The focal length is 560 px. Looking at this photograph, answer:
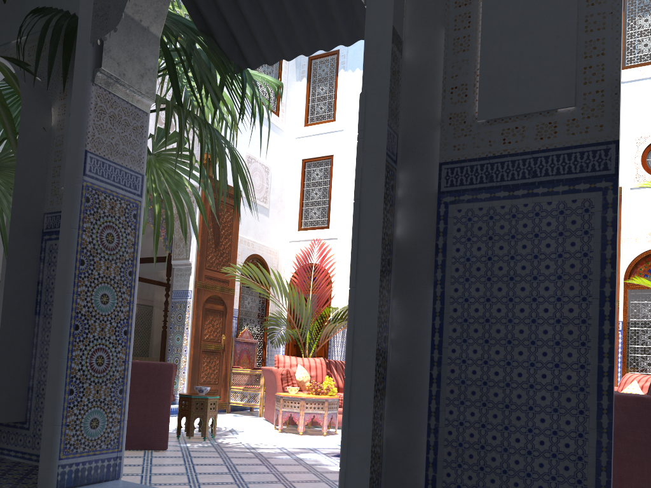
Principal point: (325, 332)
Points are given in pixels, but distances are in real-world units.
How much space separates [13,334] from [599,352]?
2262mm

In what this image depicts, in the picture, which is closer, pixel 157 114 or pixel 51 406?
pixel 51 406

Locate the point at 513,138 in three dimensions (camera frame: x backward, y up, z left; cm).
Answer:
(-155, 54, -52)

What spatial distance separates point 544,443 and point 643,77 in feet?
18.5

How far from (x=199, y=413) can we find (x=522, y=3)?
10.5 feet

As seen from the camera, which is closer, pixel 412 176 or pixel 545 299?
pixel 545 299

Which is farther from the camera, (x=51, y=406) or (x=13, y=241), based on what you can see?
(x=13, y=241)

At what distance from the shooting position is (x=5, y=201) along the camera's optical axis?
385 cm

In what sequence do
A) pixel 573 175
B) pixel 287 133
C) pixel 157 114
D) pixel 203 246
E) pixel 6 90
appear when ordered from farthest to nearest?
pixel 287 133
pixel 203 246
pixel 6 90
pixel 157 114
pixel 573 175

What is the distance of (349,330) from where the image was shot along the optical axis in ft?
4.64

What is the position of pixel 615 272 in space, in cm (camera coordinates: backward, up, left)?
(-140, 15, -73)

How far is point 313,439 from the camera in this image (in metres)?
4.44

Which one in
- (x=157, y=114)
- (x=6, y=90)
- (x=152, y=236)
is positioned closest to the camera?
(x=157, y=114)

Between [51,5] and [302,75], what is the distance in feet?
17.7

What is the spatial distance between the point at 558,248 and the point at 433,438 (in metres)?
0.62

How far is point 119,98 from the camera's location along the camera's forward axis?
2.12m

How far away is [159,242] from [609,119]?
851cm

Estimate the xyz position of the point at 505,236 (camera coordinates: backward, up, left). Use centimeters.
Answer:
(-154, 26, -50)

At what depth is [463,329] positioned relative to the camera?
5.15ft

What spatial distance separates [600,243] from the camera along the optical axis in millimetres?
1423

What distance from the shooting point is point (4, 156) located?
3.53 metres

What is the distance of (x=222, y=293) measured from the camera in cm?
610

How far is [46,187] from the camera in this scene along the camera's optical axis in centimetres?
252
